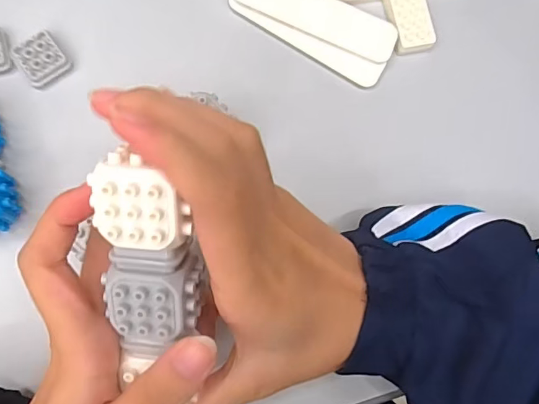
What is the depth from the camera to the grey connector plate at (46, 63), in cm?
27.9
